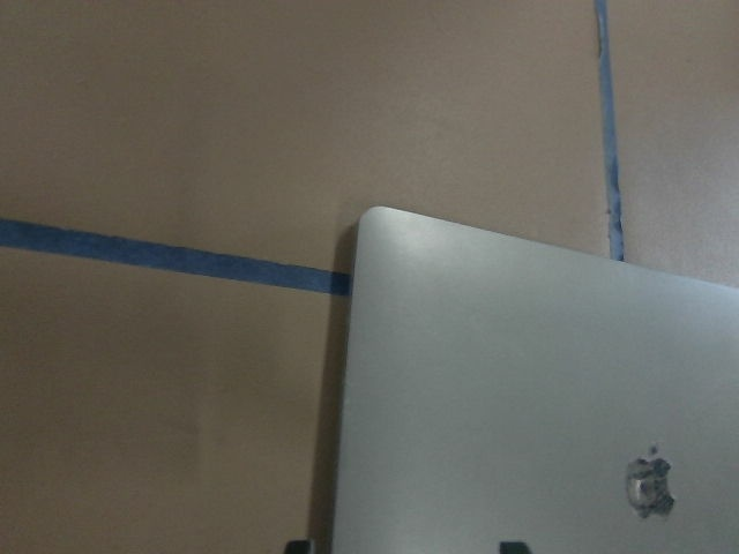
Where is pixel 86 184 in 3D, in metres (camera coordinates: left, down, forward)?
(0.106, -0.036, 0.199)

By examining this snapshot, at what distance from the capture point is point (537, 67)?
0.295m

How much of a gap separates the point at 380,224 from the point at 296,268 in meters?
0.041

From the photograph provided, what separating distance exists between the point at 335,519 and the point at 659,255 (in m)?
0.227

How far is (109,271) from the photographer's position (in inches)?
7.75

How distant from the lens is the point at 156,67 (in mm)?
217

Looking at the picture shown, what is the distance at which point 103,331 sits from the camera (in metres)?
0.192

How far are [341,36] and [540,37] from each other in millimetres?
121

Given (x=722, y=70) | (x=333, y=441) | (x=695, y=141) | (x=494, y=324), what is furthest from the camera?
(x=722, y=70)

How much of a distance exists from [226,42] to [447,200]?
0.120m

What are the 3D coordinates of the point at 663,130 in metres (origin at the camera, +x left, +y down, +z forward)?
(-0.177, -0.090, 0.323)

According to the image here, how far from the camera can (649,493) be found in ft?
0.841

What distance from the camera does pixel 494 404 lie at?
0.236m

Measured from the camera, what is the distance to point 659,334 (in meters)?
0.279

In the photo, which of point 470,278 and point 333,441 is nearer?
point 333,441

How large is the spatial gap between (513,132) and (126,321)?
0.674 ft

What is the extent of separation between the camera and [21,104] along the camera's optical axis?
196 mm

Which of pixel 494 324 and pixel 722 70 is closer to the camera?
pixel 494 324

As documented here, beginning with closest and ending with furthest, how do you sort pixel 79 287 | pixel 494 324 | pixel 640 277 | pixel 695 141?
pixel 79 287
pixel 494 324
pixel 640 277
pixel 695 141

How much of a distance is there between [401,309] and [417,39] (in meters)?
0.139

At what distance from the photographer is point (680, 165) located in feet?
1.057

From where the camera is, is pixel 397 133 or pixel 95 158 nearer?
pixel 95 158

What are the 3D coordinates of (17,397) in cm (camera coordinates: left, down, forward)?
(11.8, 3.9, 17.9)
